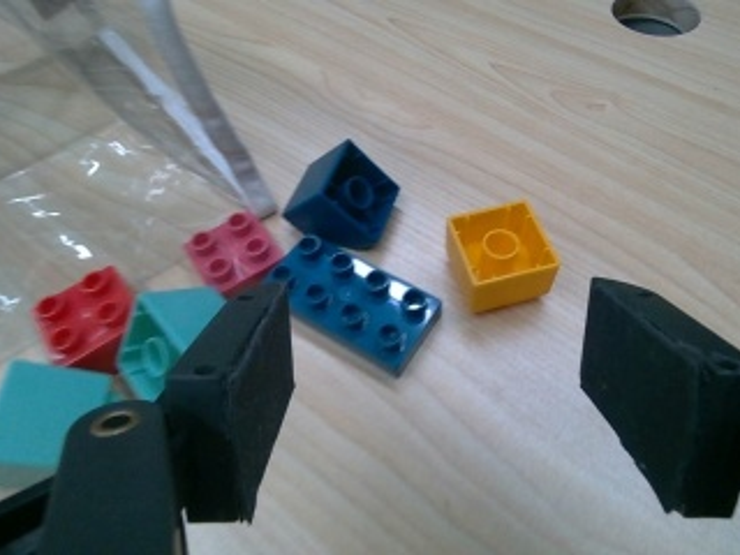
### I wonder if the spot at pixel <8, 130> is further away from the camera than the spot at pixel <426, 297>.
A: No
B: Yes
B

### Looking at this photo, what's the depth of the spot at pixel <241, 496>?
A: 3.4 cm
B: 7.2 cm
B

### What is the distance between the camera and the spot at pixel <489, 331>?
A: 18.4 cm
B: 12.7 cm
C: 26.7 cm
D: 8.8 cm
A

